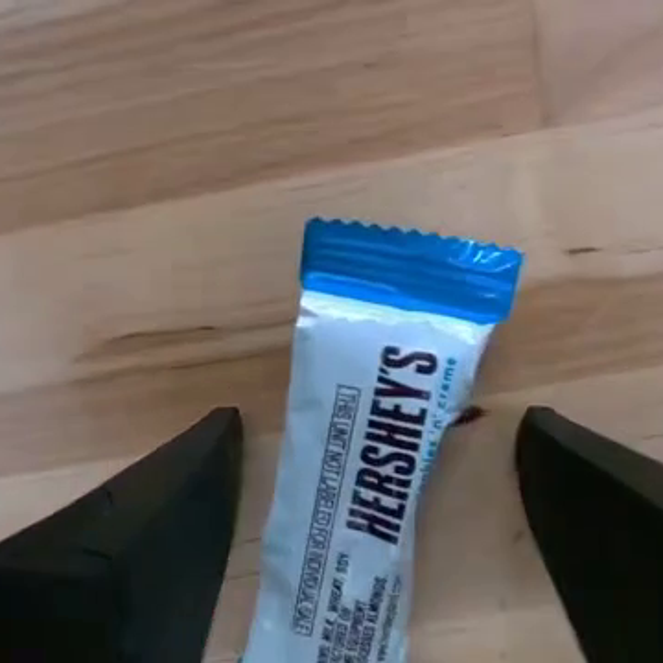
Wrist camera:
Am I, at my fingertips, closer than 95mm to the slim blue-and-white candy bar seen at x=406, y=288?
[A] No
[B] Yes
B
